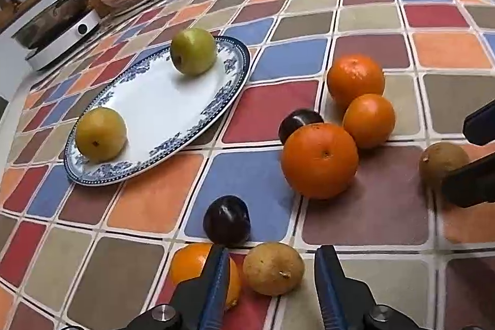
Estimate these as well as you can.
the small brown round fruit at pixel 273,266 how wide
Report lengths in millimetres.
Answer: ~28 millimetres
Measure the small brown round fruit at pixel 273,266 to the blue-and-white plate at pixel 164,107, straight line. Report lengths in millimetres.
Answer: ~215 millimetres
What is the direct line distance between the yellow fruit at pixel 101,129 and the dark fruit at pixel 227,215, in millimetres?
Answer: ~155 millimetres
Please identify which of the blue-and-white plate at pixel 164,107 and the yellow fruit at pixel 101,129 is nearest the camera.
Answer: the yellow fruit
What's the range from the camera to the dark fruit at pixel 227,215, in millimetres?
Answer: ~165 millimetres
